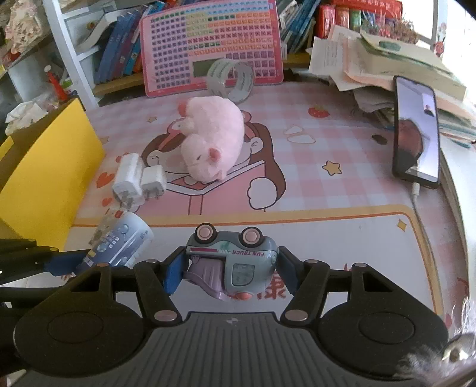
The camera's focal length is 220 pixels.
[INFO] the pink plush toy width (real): 0.068 meters.
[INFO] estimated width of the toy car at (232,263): 0.047 meters.
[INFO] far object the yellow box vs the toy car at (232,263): The yellow box.
